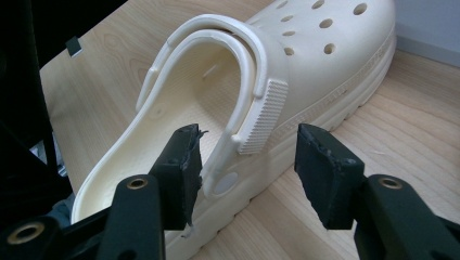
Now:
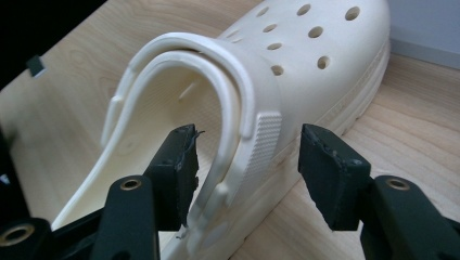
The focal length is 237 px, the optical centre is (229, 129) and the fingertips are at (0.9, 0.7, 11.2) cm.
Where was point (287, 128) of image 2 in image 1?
[292, 101]
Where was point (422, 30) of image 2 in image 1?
[429, 30]
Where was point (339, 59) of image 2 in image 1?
[344, 47]
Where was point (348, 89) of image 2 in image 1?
[351, 75]
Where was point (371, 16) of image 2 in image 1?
[377, 13]
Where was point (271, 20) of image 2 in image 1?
[289, 11]
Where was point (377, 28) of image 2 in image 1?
[381, 23]
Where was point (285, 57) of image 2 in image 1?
[297, 42]
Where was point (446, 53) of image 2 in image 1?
[448, 52]
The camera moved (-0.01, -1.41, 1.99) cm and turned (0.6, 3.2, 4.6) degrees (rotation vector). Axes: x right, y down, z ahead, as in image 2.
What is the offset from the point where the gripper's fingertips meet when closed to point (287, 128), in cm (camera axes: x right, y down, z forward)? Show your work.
In image 1: (292, 101)
Lens distortion: small
Without the rotation = (292, 101) rotated by (-0.6, -3.2, -4.6) degrees = (276, 99)
Disparity in y = 99 - 128 = -29 px
Pixels from centre = 99 - 129 = -30 px
Depth = (focal length * move down - pixels from centre * move ahead) / disparity = (237 * (-1.41) - (-30) * 1.99) / (-29) = (-334.17 - (-59.7)) / (-29) = -274.47 / (-29) = 9.5 cm
Right of the camera = (x - centre x) * depth / focal length = (287 - 229) * 9.5 / 237 = 2.3 cm
Down from the camera = (y - centre y) * depth / focal length = (128 - 129) * 9.5 / 237 = 0.0 cm
Offset = (right, down, depth) - fingertips = (2.3, 0.0, 9.5) - (0.9, 0.7, 11.2) = (1.4, -0.7, -1.7) cm
If I closed now, would that point be between the fingertips? maybe
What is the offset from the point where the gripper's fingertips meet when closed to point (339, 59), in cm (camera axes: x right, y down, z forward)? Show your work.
In image 1: (344, 47)
Lens distortion: small
Without the rotation = (344, 47) rotated by (-0.6, -3.2, -4.6) degrees = (321, 44)
Disparity in x = 321 - 339 = -18 px
Pixels from centre = 321 - 229 = 92 px
Depth = (focal length * move right - pixels from centre * move ahead) / disparity = (237 * (-0.01) - 92 * 1.99) / (-18) = (-2.37 - 183.08) / (-18) = -185.45 / (-18) = 10.3 cm
Right of the camera = (x - centre x) * depth / focal length = (339 - 229) * 10.3 / 237 = 4.8 cm
Down from the camera = (y - centre y) * depth / focal length = (59 - 129) * 10.3 / 237 = -3.0 cm
Offset = (right, down, depth) - fingertips = (4.8, -3.0, 10.3) - (0.9, 0.7, 11.2) = (3.9, -3.7, -0.9) cm
If I closed now, would that point be between the fingertips? no
